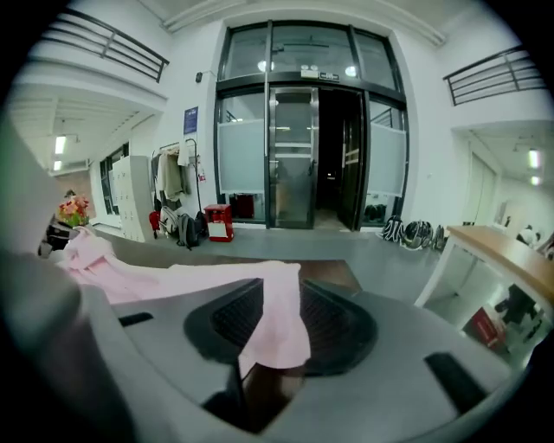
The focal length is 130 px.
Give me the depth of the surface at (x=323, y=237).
2.046 metres.
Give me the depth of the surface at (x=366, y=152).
1.782 metres.
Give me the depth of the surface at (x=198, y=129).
1.674 metres.
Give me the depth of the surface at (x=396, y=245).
1.671 metres.
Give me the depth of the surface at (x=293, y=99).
1.694 metres.
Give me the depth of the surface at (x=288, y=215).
2.304 metres.
